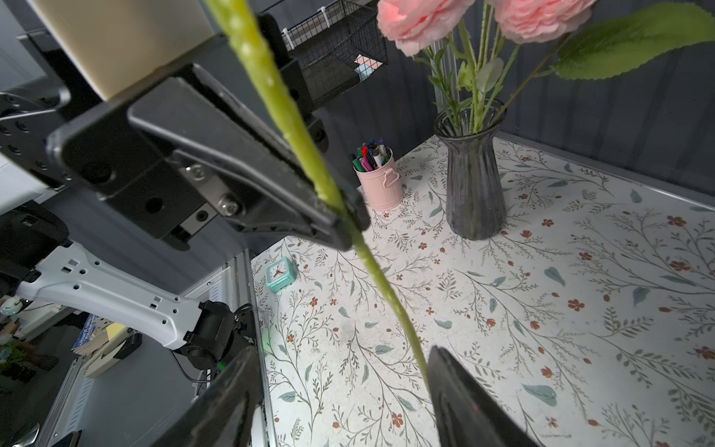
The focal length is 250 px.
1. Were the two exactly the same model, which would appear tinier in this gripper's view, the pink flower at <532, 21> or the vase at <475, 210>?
The vase.
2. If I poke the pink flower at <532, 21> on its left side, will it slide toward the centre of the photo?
No.
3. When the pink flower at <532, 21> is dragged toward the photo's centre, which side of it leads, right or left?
Left.
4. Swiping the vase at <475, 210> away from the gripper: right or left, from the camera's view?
Right.
